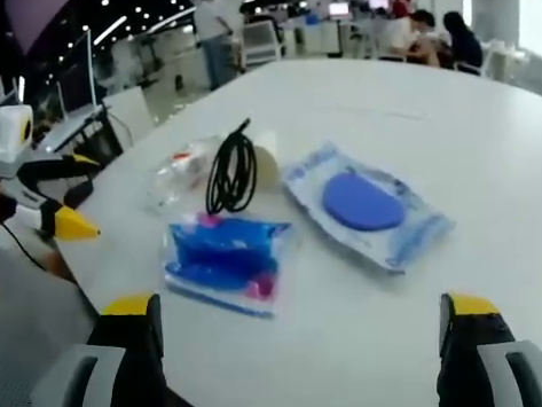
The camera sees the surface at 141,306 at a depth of 9cm.
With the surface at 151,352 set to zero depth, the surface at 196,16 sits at 254cm.
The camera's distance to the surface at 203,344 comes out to 19cm.
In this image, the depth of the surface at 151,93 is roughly 445cm.
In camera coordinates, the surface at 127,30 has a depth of 352cm.
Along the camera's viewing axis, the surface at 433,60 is 160cm out.
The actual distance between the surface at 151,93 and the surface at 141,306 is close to 560cm.
